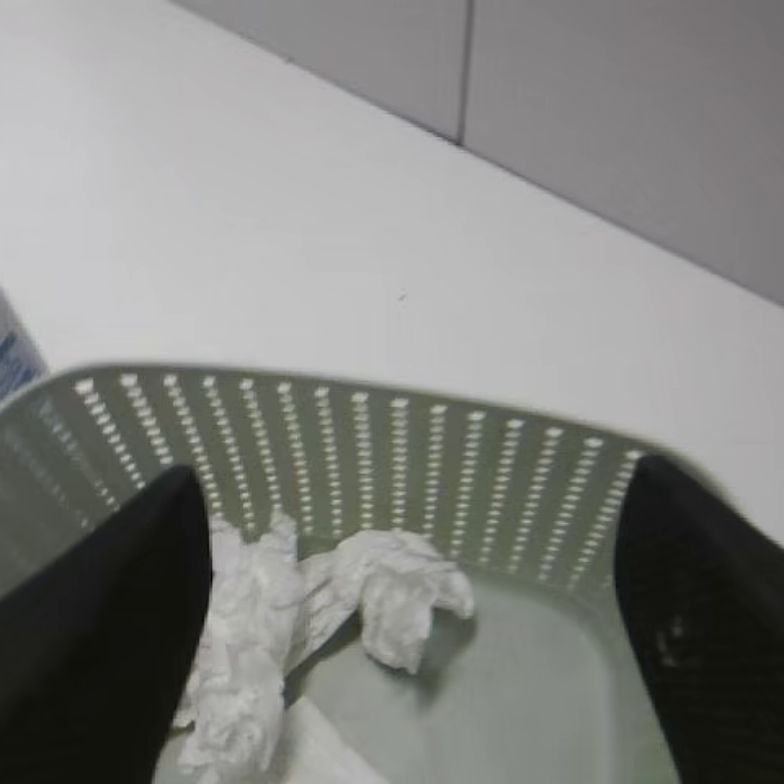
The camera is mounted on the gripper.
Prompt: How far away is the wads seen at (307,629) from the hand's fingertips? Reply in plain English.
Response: About 15.6 cm straight-line.

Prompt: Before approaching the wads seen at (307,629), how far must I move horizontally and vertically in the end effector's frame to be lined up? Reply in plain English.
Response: It's 3.4 cm left and 11.3 cm down.

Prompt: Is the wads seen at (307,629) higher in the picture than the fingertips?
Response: No.

